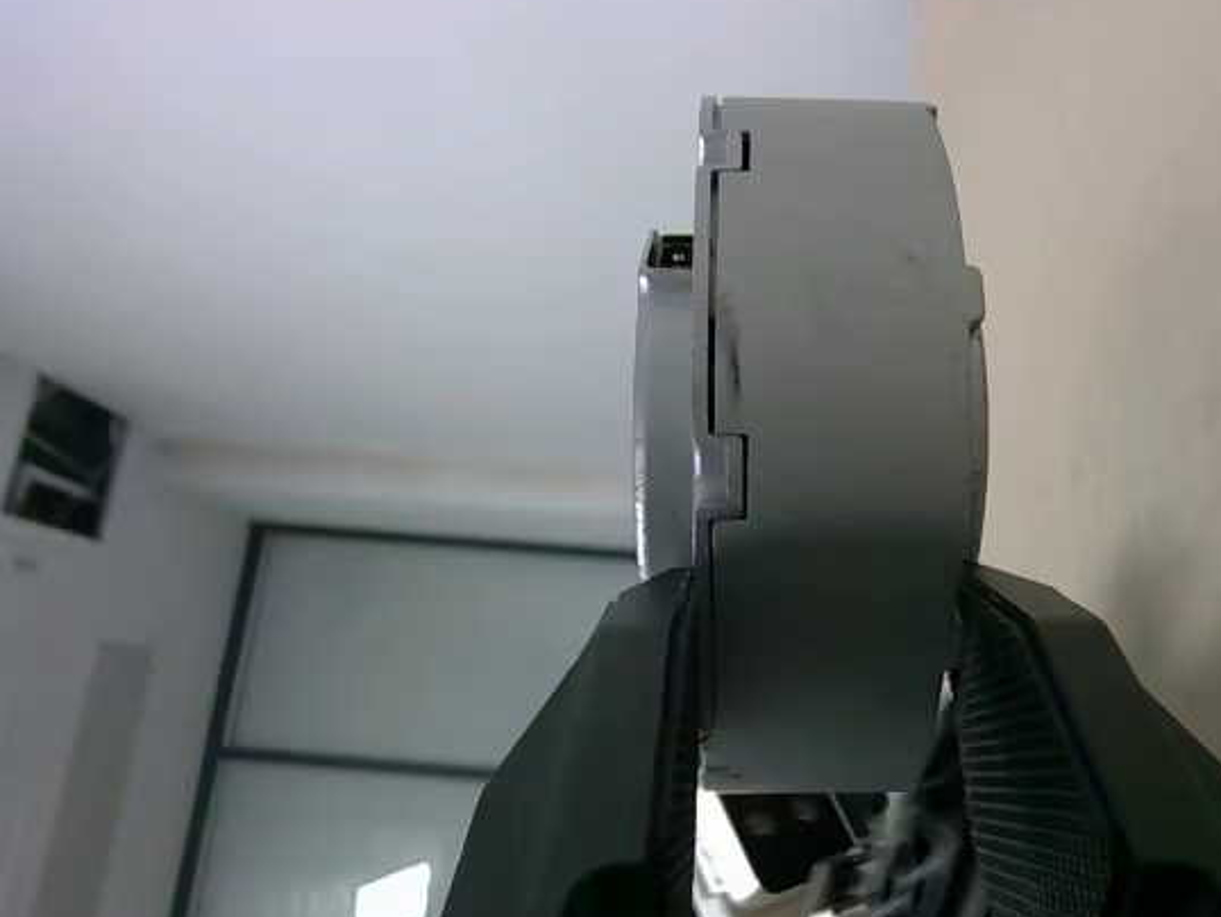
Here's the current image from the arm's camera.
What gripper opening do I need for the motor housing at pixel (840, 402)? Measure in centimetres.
4 centimetres.
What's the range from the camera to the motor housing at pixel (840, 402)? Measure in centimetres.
9 centimetres.
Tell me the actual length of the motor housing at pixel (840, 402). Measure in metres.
0.08 metres.
